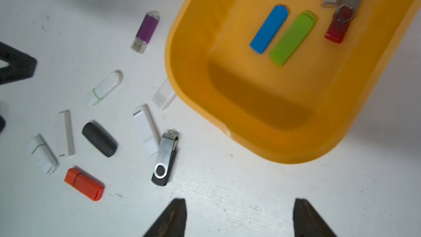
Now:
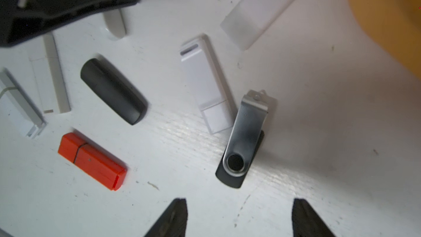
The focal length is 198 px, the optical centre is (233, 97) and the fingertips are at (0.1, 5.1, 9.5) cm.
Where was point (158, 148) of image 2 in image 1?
[122, 170]
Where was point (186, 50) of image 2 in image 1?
[136, 112]
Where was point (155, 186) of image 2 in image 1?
[120, 195]
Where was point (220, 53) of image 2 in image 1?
[153, 112]
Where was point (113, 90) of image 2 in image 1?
[98, 138]
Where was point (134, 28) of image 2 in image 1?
[111, 104]
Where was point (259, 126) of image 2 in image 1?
[171, 147]
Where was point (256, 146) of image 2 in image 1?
[170, 159]
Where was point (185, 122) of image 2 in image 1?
[137, 152]
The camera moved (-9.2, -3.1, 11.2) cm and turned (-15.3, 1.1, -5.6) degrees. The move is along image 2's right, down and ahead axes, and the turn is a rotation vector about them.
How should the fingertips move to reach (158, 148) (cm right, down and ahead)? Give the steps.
Match in image 1: (122, 170)
Lens distortion: small, but non-square pixels can throw off triangulation
Depth ≈ 14.1 cm
Right of the camera ≈ -5.4 cm
Down from the camera ≈ 3.4 cm
Offset = (right, down, depth) − fingertips = (-5.4, 3.4, 14.1) − (0.1, 5.1, 9.5) = (-5.5, -1.7, 4.6) cm
Would closing now pinch that exact spot? no
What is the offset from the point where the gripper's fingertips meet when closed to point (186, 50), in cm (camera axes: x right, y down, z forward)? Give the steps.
Match in image 1: (136, 112)
Lens distortion: small
Corrected for the turn = (136, 112) rotated by (15.3, -1.1, 5.6) degrees = (131, 48)
Shift in x = 131 − 186 = -55 px
Pixels from centre = 131 − 233 = -102 px
Depth = (focal length × move right − pixels from centre × move ahead) / shift = (198 × (-9.2) − (-102) × 11.2) / (-55) = (-1821.6 − (-1142.4)) / (-55) = -679.2 / (-55) = 12.3 cm
Right of the camera ≈ -2.9 cm
Down from the camera ≈ -2.7 cm
Offset = (right, down, depth) − fingertips = (-2.9, -2.7, 12.3) − (0.1, 5.1, 9.5) = (-3.0, -7.8, 2.8) cm
Would closing now pinch that exact spot? no
